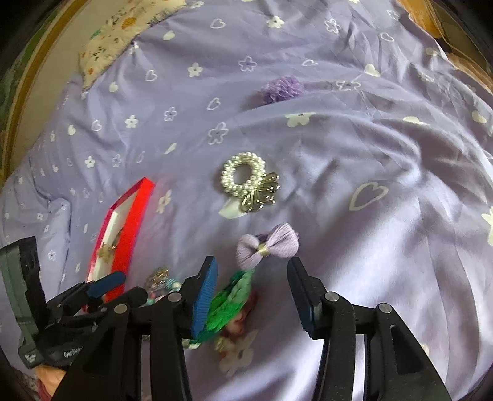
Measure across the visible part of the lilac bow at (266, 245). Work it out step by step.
True size: about 4.9 cm
Endpoints: (236, 255), (297, 236)
Apparent size = sqrt((297 - 236)^2 + (255 - 236)^2) = 64 px
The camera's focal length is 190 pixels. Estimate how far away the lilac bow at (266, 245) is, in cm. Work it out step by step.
Depth = focal length * true size / apparent size = 190 * 4.9 / 64 = 14.5 cm
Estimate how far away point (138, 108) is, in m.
0.433
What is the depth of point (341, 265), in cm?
10.4
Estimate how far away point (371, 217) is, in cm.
10.9
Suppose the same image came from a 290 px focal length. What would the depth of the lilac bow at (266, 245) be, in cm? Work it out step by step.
Depth = focal length * true size / apparent size = 290 * 4.9 / 64 = 22.2 cm
